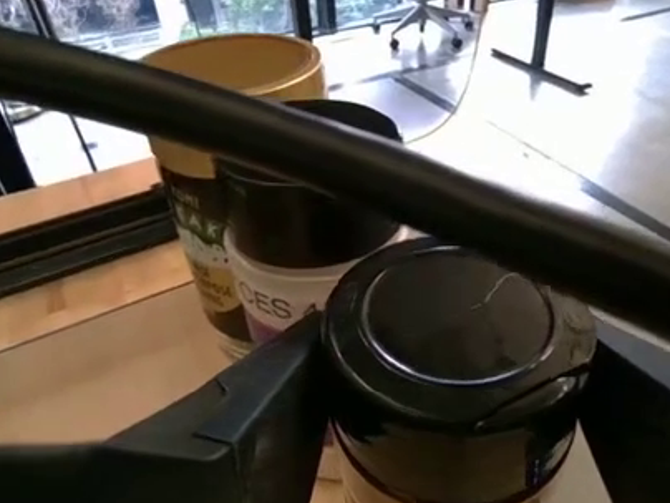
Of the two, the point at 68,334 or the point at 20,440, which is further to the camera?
the point at 68,334

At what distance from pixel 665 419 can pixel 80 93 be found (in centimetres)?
7.9

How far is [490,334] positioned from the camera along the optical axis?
3.28 inches

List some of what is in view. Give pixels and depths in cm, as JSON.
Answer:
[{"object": "glossy black lid", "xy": [453, 339], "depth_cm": 8.4}]

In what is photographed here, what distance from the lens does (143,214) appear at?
1.842 ft

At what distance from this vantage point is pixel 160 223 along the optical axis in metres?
0.546

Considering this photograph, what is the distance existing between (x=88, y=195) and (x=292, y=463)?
59.2cm

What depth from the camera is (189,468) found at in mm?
51

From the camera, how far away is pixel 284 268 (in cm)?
12.1

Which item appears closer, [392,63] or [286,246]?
[286,246]

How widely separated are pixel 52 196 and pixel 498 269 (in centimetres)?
62.2

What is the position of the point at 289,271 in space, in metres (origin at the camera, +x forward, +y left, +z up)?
(0.121, 0.010, -0.004)

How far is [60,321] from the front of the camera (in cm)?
46.7

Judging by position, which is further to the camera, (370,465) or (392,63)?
(392,63)

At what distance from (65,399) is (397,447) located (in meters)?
0.176

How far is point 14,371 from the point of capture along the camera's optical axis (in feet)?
0.748

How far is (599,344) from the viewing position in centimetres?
8.4

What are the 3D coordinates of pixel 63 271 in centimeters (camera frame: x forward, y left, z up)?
(51.1, 24.0, -1.7)
